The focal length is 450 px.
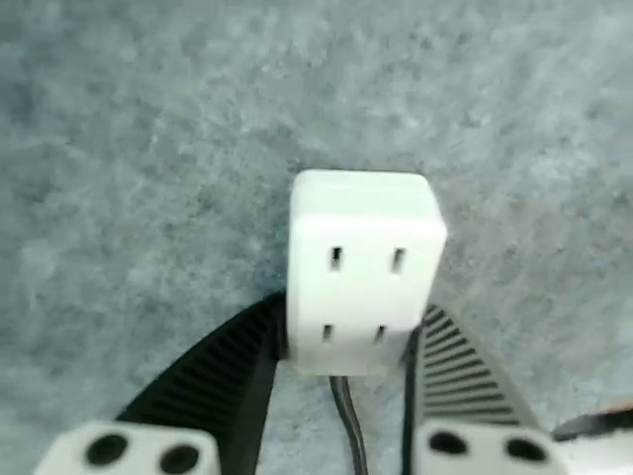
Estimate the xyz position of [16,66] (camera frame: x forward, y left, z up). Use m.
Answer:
(0.083, 0.055, 0.032)

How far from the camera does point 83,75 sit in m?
0.09

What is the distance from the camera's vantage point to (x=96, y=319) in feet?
0.39

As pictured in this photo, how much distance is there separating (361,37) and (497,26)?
0.088 feet

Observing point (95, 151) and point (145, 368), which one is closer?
point (95, 151)

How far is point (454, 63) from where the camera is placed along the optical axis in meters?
0.09

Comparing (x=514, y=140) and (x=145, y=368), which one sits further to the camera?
(x=145, y=368)

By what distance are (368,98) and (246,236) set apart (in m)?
0.04

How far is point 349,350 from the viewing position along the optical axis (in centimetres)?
11.6

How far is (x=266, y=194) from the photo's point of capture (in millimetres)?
103

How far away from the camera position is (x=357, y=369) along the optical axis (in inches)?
4.82

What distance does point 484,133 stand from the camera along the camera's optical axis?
9.9cm

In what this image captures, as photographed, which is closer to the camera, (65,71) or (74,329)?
(65,71)

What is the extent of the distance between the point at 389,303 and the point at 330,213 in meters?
0.03

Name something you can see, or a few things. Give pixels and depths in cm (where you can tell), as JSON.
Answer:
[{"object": "grey carpet", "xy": [149, 149], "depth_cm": 9.4}, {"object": "thin black cord", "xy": [345, 415]}, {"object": "white plastic socket block", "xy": [366, 247], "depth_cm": 9.4}]

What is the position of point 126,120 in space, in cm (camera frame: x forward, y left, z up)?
(9.0, 3.8, 2.4)

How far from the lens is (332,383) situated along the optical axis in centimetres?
13.2

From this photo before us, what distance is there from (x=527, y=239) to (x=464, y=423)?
57 millimetres
